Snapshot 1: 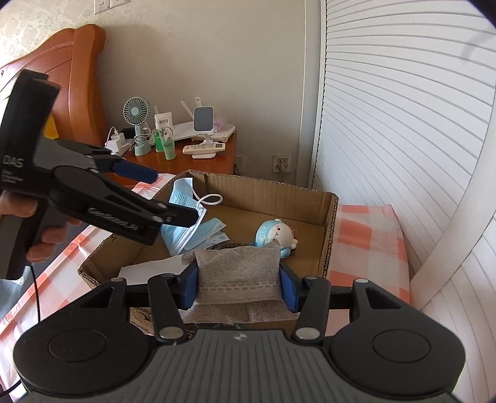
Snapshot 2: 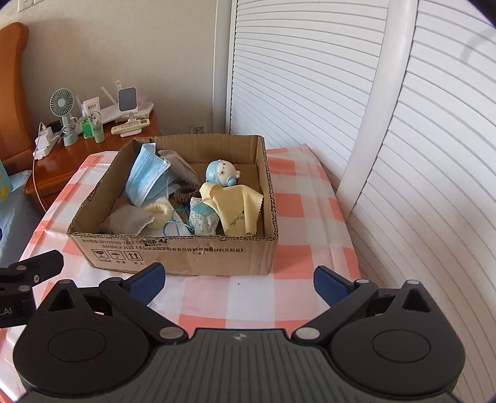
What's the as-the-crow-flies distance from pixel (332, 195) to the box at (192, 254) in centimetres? I get 29.1 cm.
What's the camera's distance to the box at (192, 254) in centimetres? Somewhere near 24.5 cm.
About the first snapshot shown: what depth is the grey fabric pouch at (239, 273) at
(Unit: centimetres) The grey fabric pouch at (239, 273) sits about 12.6 cm away.
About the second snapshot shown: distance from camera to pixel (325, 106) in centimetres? The depth is 43.6 cm.
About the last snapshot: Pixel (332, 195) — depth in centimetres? The camera is 41.0 cm from pixel (332, 195).
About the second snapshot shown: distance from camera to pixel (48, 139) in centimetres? Around 58.1 cm.
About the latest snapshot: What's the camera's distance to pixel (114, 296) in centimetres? Approximately 7.1 cm.
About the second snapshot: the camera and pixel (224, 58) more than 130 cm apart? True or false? false
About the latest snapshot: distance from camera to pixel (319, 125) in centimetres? Looks like 47.6 cm.
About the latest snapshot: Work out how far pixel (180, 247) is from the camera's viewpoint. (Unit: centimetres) Depth: 23.5 cm.
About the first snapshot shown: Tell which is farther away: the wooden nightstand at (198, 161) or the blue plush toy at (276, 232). The wooden nightstand is further.
